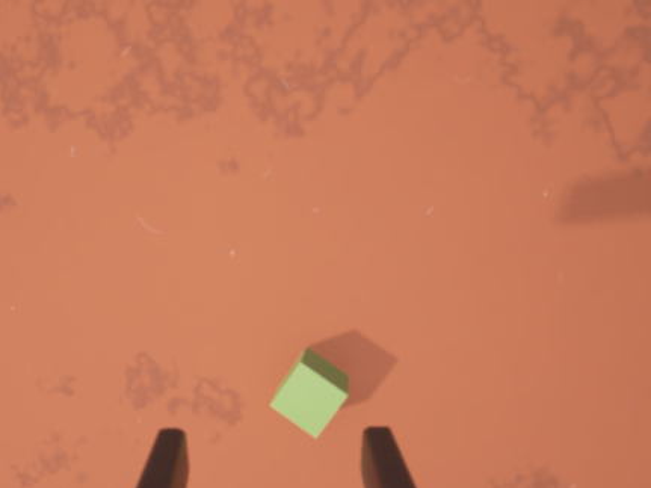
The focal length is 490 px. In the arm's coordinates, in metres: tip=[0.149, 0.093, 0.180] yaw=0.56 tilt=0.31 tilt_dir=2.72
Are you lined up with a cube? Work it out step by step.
Cube: pixel (311, 392)
Spot straight below the gripper: (318, 323)
Offset right in the picture ~ -0.001 m
Offset up in the picture ~ -0.026 m
Picture right, in the arm's axes = (cos(yaw), sin(yaw)) = (cos(0.56), sin(0.56)) = (0.847, 0.531)
Picture up, in the arm's axes = (-sin(yaw), cos(yaw)) = (-0.531, 0.847)
Move = offset right * picture right + offset up * picture up = -0.001 * (0.847, 0.531) + (-0.026) * (-0.531, 0.847) = (0.013, -0.023) m
Goal = tip + move = (0.149, 0.093) + (0.013, -0.023) = (0.162, 0.070) m
Distance to move = sqrt(0.013**2 + (-0.023)**2) = 0.026 m
Lined up (within 0.02 m)? 0.026 >= 0.02, so no
